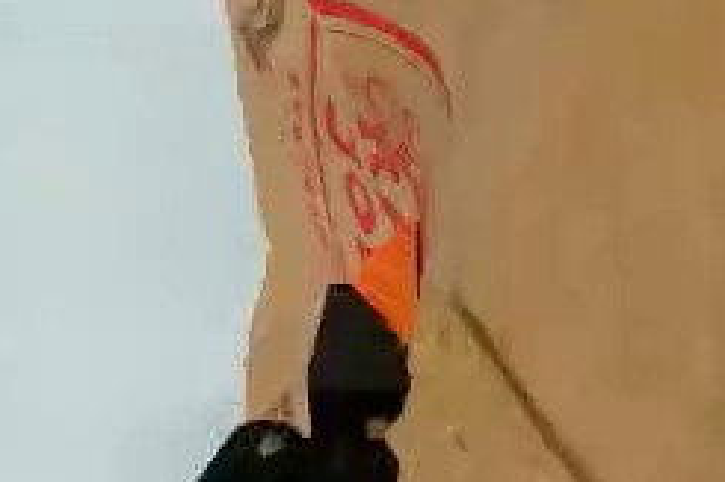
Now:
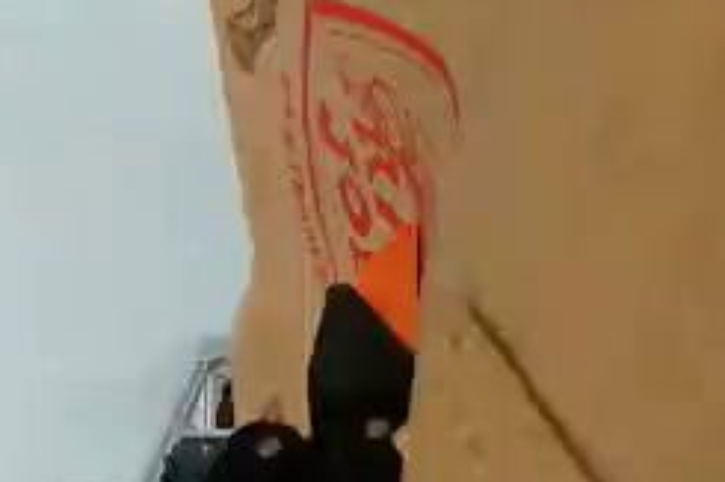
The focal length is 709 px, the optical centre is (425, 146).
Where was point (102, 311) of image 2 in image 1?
[160, 344]
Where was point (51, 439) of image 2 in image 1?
[103, 478]
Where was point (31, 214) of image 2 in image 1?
[84, 232]
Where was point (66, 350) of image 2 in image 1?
[120, 384]
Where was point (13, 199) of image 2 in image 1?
[64, 214]
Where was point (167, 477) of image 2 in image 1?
out of view
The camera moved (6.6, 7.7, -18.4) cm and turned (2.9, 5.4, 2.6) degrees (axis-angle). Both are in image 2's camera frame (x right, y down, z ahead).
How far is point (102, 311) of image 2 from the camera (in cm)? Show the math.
In image 1: (160, 344)
Lens distortion: small
With the camera's turn undone = (160, 344) rotated by (-2.9, -5.4, -2.6) degrees = (86, 407)
Parallax in y = 407 - 311 = 96 px
Pixels from centre = 407 - 146 = 261 px
Depth = (focal length × move down - pixels from centre × move ahead) / parallax = (709 × 7.7 - 261 × (-18.4)) / 96 = (5459.3 - (-4802.4)) / 96 = 10261.7 / 96 = 106.9 cm
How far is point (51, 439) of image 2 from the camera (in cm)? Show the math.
In image 1: (103, 478)
Lens distortion: small
With the camera's turn undone = (103, 478) rotated by (-2.9, -5.4, -2.6) degrees = (26, 558)
Parallax in y = 558 - 439 = 119 px
Pixels from centre = 558 - 146 = 412 px
Depth = (focal length × move down - pixels from centre × move ahead) / parallax = (709 × 7.7 - 412 × (-18.4)) / 119 = (5459.3 - (-7580.8)) / 119 = 13040.1 / 119 = 109.6 cm
